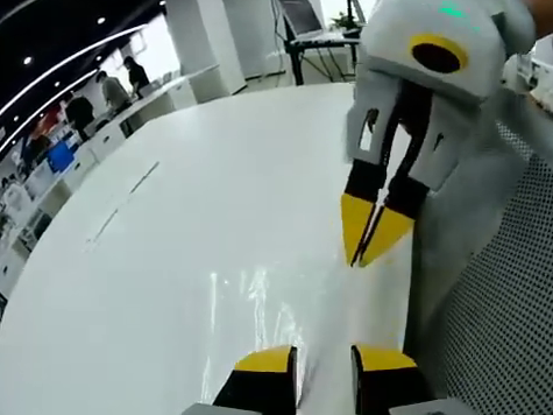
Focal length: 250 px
What distance separates the surface at 285,131 from the camera?
505 millimetres
For this image, is the surface at 429,232 less than 300 millimetres away from the camera? (yes/no)
yes
Identify whichever of the surface at 434,367 and the surface at 411,345 lies farther from the camera.
the surface at 411,345
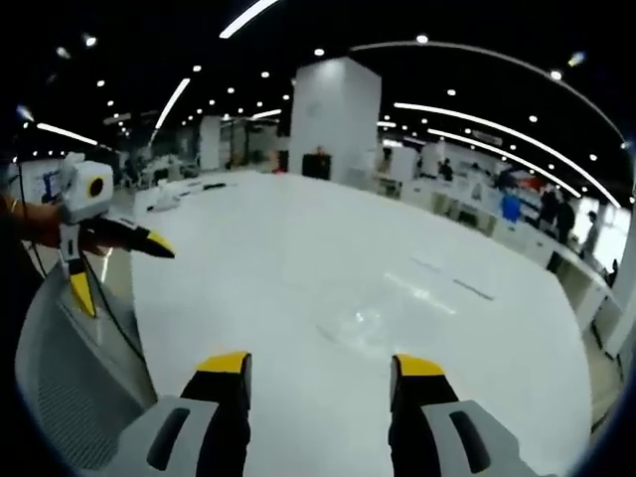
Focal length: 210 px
What distance separates the surface at 455,379 from the camera?
213 millimetres
For this image, is the surface at 403,362 less than 50 millimetres away from the camera? (yes/no)
no
Identify whichever of the surface at 405,284 and the surface at 399,173 lies farther from the camera.
the surface at 399,173
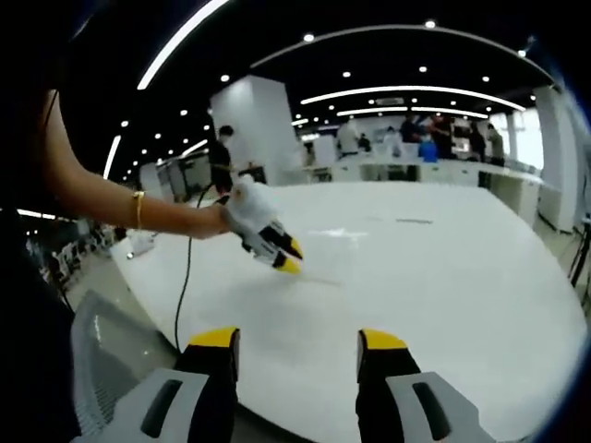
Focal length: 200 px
What distance separates the surface at 340,335 from the camera?
244 millimetres
For this image, is the surface at 306,350 less than 400 millimetres away from the camera? (yes/no)
yes
Identify whichever of the surface at 205,222 and the surface at 284,96 lies farther from the camera.
the surface at 284,96
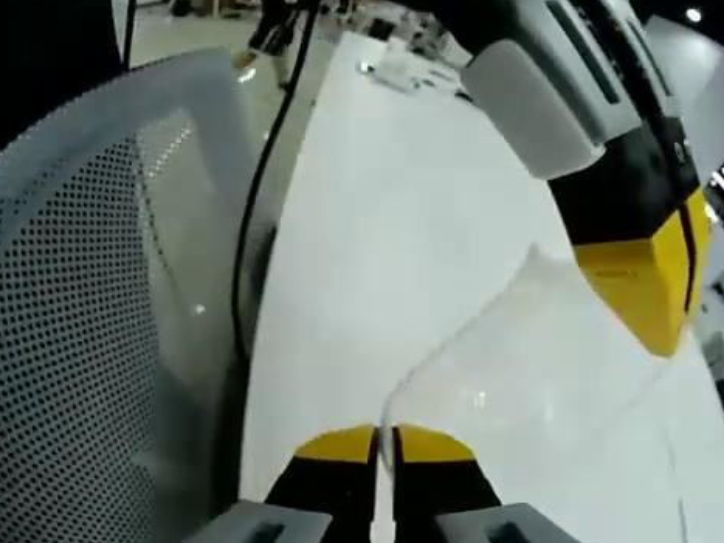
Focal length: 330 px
What distance separates the surface at 155,124 from the camera?
152 millimetres
For this image, is the surface at 490,231 less than 200 millimetres away from the camera? (yes/no)
no
